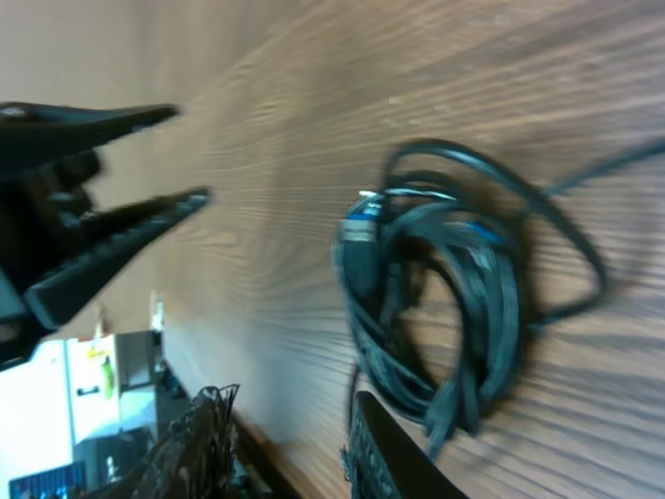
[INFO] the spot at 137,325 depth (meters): 0.841
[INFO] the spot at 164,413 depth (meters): 3.472
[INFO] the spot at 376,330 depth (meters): 0.228
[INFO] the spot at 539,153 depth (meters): 0.165
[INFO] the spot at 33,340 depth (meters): 0.169
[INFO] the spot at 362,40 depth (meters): 0.248
